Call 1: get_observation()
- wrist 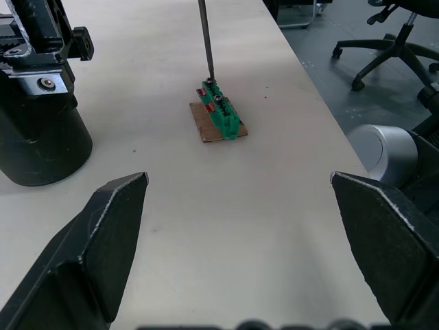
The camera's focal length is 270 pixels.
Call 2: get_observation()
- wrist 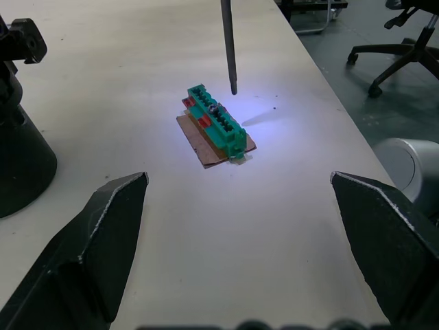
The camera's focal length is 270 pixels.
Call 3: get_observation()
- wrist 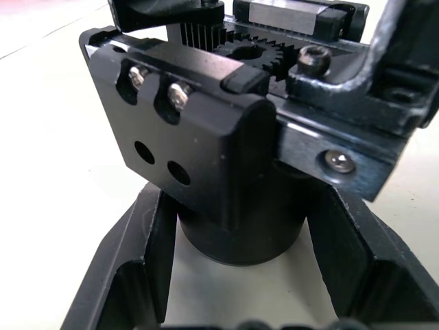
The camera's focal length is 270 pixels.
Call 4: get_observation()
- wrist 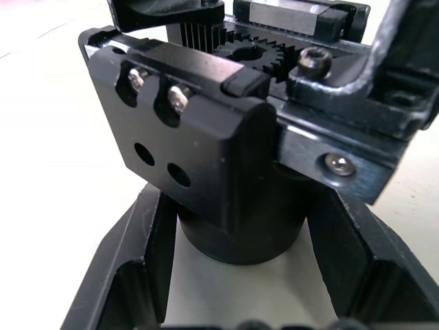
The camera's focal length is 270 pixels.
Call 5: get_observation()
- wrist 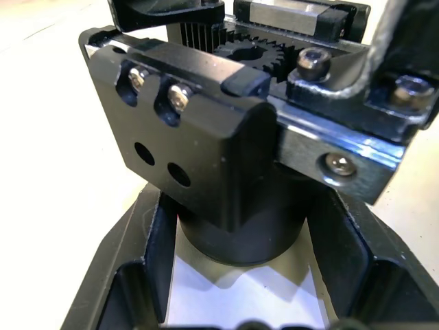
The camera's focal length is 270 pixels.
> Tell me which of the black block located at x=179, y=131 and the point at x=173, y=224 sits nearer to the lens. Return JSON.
{"result": "black block located at x=179, y=131"}
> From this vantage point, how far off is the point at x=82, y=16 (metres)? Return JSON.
{"result_m": 0.259}
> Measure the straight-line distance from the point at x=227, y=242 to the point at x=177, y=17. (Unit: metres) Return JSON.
{"result_m": 0.059}
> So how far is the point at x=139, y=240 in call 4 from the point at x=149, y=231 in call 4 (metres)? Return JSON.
{"result_m": 0.003}
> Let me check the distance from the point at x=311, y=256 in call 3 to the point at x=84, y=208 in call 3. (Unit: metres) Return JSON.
{"result_m": 0.086}
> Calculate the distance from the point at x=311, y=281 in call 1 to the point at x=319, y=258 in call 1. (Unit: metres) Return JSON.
{"result_m": 0.011}
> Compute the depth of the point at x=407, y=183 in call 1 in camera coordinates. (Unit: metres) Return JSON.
{"result_m": 0.302}
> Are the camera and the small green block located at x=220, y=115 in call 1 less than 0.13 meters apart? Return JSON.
{"result": false}
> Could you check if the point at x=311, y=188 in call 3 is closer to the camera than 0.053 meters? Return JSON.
{"result": false}
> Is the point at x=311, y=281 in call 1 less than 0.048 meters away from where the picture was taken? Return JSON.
{"result": false}
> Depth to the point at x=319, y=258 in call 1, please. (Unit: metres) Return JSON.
{"result_m": 0.115}
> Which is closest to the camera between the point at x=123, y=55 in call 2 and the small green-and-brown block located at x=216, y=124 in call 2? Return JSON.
{"result": "small green-and-brown block located at x=216, y=124 in call 2"}
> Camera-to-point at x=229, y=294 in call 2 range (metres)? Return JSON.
{"result_m": 0.090}
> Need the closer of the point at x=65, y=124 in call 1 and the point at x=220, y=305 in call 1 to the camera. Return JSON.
{"result": "point at x=220, y=305 in call 1"}
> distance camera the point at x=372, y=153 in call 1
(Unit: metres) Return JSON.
{"result_m": 0.313}
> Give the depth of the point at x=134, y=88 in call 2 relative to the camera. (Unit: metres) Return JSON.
{"result_m": 0.172}
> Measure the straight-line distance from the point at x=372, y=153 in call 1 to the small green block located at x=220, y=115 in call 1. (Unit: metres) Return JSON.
{"result_m": 0.234}
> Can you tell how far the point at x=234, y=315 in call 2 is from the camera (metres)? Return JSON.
{"result_m": 0.086}
